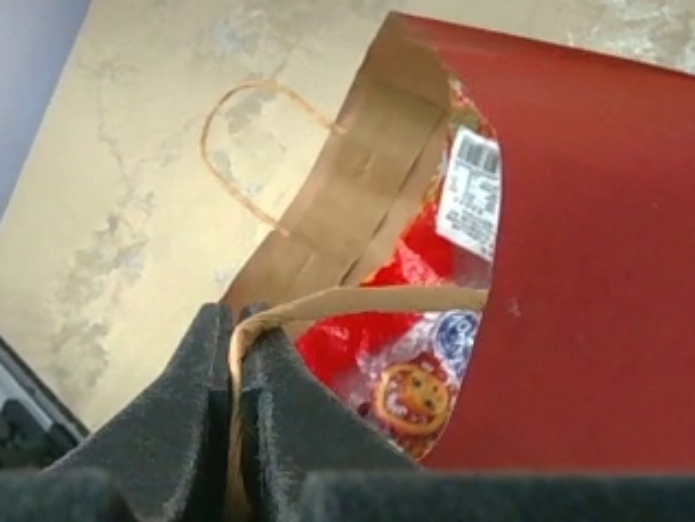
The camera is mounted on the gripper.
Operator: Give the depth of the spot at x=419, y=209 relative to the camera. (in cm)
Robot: The depth is 46.3 cm.
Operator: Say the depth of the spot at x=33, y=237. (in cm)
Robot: 84.2 cm from the camera.
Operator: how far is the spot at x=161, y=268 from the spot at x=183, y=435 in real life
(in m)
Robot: 0.647 m
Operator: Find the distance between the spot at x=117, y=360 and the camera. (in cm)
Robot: 73.1 cm from the camera.
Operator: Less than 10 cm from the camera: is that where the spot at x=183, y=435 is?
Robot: Yes
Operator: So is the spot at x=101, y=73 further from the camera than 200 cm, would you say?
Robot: No
